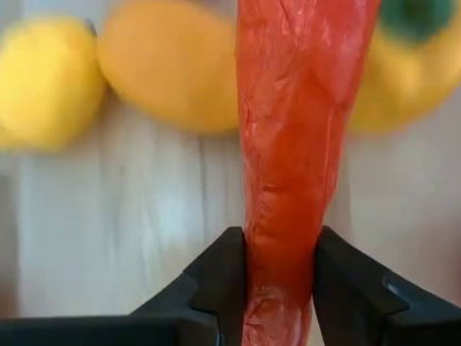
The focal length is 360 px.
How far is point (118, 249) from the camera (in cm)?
18.6
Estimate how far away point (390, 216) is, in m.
0.186
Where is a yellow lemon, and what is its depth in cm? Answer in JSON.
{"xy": [41, 85], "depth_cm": 15.4}
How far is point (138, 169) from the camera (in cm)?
19.1
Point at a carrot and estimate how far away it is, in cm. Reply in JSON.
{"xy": [305, 19], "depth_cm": 7.8}
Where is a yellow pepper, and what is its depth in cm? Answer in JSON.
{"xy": [430, 47], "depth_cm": 12.2}
